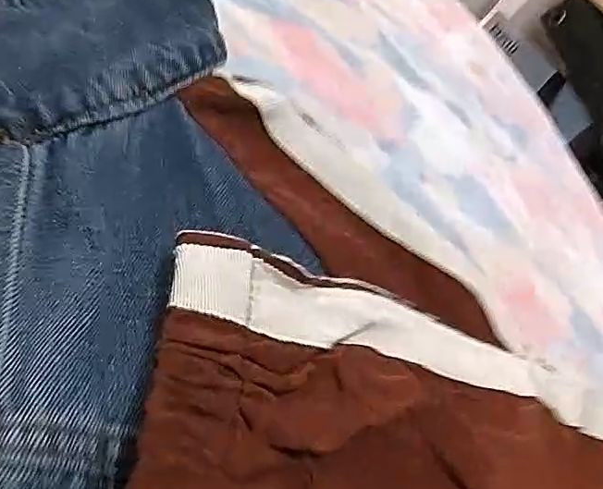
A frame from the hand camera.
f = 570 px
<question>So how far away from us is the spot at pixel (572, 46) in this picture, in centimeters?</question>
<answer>99.4 centimeters</answer>
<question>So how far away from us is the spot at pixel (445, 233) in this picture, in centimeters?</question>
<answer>31.0 centimeters</answer>
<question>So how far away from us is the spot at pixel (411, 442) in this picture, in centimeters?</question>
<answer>17.3 centimeters</answer>
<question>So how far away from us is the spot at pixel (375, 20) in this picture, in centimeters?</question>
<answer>49.3 centimeters</answer>
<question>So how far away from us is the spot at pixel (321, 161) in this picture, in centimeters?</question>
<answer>26.0 centimeters</answer>
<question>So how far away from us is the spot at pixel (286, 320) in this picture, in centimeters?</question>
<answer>17.1 centimeters</answer>
